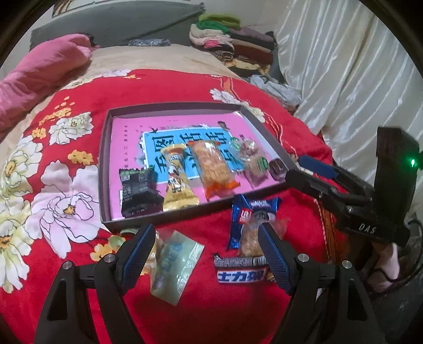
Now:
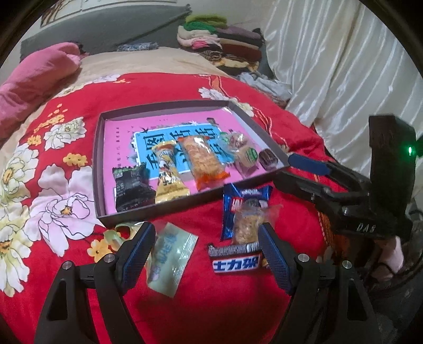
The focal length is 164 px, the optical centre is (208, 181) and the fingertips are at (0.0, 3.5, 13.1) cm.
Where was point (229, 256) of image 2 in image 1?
[235, 268]
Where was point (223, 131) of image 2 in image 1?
[234, 136]
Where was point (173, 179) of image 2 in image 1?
[183, 186]
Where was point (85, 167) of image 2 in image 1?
[91, 166]
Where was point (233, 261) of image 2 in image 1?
[238, 273]
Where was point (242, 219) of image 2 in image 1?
[250, 231]
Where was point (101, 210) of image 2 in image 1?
[105, 212]
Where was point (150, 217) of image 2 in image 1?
[157, 224]
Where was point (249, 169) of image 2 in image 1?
[259, 178]
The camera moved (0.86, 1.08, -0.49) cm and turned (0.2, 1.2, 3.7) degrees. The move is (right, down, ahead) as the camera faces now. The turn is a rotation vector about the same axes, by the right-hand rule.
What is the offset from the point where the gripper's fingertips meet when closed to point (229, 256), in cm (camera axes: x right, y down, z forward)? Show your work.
In image 1: (235, 268)
Lens distortion: too large to triangulate
Depth by eye ≈ 15.7 cm
Right of the camera ≈ 2.2 cm
Down from the camera ≈ 7.8 cm
From the fingertips = (right, down, depth) - fingertips = (2.2, 7.8, 15.7) - (0.0, 3.5, 13.1) = (2.2, 4.3, 2.6) cm
Between the fingers? no
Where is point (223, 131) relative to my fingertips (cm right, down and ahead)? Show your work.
In image 1: (234, 136)
Lens distortion: small
With the camera's turn undone = (234, 136) rotated by (-0.2, -1.2, -3.7) degrees = (228, 135)
Disparity in x = 228 - 223 = 5 px, too small to triangulate
Depth by eye ≈ 32.6 cm
Right of the camera ≈ 3.2 cm
Down from the camera ≈ -10.4 cm
From the fingertips = (right, down, depth) - fingertips = (3.2, -10.4, 32.6) - (0.0, 3.5, 13.1) = (3.2, -13.9, 19.5) cm
Between the fingers? no
